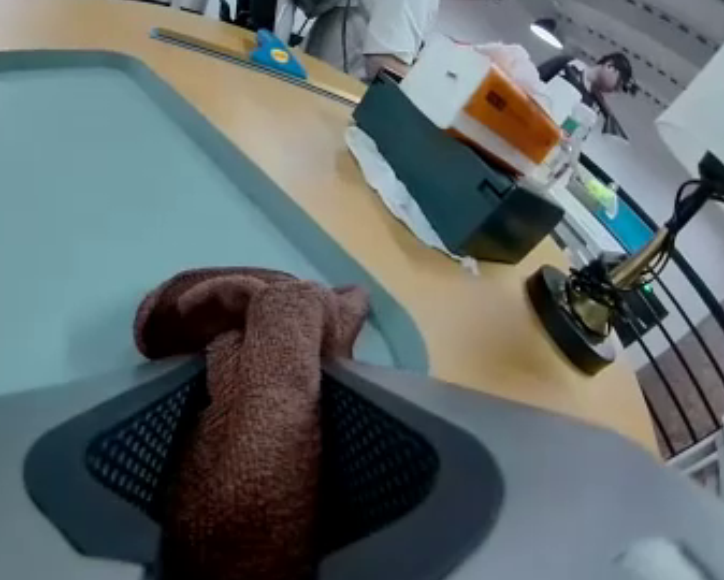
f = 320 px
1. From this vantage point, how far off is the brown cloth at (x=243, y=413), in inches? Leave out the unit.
3.2
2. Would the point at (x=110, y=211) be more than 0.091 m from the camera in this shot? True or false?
True
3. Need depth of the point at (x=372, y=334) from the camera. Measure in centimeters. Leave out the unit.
18.7
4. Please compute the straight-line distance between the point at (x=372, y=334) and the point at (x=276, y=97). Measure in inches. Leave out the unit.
11.6
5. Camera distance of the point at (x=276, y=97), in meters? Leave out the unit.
0.319
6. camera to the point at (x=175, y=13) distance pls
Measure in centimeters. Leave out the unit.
34.4
